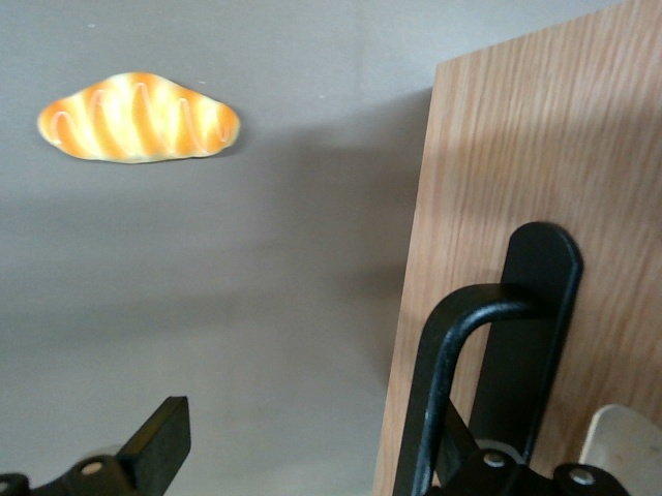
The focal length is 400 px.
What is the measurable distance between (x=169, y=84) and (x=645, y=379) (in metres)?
0.32

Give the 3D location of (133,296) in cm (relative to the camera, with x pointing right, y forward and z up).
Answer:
(-17.5, 35.0, -3.7)

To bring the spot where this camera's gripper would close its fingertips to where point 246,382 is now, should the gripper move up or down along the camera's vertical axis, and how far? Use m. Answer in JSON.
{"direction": "down", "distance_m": 0.076}

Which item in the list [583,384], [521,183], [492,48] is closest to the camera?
[583,384]

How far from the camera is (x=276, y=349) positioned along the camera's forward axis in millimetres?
397

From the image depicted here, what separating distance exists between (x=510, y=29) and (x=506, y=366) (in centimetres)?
33.3

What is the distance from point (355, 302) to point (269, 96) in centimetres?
20.6

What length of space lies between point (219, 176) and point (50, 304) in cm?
17.9

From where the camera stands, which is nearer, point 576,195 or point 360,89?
point 576,195

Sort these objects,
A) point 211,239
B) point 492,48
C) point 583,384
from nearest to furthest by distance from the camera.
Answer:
point 583,384, point 492,48, point 211,239

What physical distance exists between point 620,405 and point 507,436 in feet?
0.14

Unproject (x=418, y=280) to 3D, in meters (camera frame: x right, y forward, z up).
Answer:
(0.047, 0.223, -0.015)

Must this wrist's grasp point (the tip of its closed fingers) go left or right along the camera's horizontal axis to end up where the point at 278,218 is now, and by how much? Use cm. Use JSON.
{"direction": "left", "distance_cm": 3.7}

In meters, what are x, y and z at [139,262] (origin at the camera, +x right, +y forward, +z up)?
(-0.167, 0.343, -0.008)

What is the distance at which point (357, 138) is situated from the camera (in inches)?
13.98

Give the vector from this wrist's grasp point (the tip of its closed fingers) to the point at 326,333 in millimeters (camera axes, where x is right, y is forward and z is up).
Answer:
(4, 241, -27)

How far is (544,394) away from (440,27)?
320 millimetres

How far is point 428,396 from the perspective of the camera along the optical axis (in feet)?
0.42

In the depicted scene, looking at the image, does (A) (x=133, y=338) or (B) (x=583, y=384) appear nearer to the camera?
(B) (x=583, y=384)

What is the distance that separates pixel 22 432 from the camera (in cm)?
36.3

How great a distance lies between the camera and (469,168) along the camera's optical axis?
189 mm

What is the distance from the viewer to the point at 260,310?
15.00 inches

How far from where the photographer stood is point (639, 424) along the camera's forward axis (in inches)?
4.41

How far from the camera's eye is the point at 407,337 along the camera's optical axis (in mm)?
231

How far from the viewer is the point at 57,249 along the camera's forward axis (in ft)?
1.07

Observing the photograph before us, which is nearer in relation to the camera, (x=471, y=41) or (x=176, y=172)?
(x=176, y=172)

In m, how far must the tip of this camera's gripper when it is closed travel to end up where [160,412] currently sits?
0.06
